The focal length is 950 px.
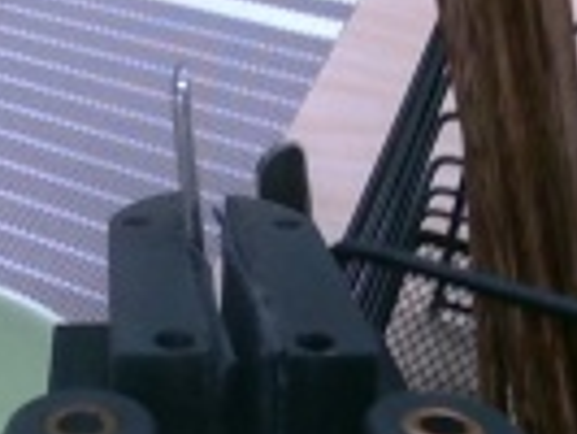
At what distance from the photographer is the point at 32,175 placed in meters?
0.331

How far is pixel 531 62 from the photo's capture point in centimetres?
18.9

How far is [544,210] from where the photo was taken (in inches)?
7.54

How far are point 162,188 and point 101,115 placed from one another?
0.044 meters

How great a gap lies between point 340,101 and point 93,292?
0.117 m

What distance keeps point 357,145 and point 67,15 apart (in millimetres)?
137

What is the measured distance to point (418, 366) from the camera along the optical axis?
28.7 cm

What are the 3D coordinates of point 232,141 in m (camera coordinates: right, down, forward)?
(-0.021, -0.027, 0.341)

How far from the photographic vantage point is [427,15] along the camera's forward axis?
382 millimetres

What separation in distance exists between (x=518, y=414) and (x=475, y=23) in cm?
7.7

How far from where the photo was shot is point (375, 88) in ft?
1.169

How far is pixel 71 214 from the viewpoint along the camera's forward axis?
0.320 m

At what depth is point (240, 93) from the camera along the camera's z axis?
356 mm

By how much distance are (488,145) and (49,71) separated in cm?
22.6

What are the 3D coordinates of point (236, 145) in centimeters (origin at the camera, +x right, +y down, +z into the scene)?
(-2.0, -2.6, 34.0)

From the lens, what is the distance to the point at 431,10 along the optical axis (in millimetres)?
383

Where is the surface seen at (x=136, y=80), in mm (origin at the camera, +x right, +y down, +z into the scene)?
(-59, -53, 360)
